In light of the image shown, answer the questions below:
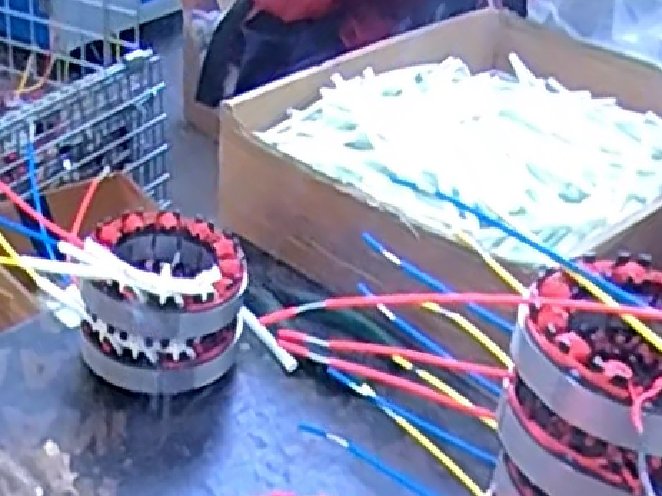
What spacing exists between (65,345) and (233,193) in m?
0.154

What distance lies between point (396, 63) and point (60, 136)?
693 millimetres

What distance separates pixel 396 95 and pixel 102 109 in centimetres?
72.3

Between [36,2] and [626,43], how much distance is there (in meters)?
1.032

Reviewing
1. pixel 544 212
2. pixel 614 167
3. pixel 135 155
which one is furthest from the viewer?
pixel 135 155

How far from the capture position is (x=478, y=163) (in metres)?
0.606

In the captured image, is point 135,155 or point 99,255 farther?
point 135,155

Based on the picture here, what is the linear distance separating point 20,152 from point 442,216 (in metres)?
0.866

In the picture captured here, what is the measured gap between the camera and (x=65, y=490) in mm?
477

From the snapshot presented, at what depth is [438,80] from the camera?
74.8cm

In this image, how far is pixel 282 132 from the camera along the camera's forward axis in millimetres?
659

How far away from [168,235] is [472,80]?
314 millimetres

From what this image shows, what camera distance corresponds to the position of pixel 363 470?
20.22 inches

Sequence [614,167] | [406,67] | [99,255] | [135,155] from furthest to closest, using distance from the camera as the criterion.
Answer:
[135,155], [406,67], [614,167], [99,255]

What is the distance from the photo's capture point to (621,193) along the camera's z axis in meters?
0.622

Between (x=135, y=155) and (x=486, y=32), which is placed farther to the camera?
(x=135, y=155)

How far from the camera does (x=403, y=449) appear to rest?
1.737 feet

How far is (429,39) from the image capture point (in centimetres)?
77.2

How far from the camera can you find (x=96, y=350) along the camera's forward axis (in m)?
0.538

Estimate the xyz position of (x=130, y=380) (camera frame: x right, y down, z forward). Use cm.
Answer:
(-10.4, 6.9, 52.2)

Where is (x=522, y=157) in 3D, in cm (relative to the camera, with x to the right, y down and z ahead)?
(11.6, -5.5, 62.6)

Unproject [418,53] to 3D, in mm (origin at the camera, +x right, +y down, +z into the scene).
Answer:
(65, -146, 757)

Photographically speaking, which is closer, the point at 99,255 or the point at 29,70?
the point at 99,255
